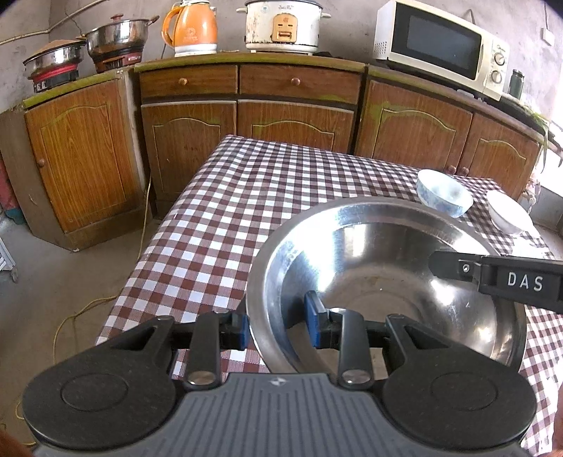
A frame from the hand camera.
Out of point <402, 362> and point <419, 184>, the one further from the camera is point <419, 184>.
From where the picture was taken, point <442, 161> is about 73 centimeters away.
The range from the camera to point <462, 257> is 15 centimeters.
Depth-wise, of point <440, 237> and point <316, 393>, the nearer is point <316, 393>.
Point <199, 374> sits 6 centimeters from the camera.
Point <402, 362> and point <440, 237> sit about 13 centimeters from each other.
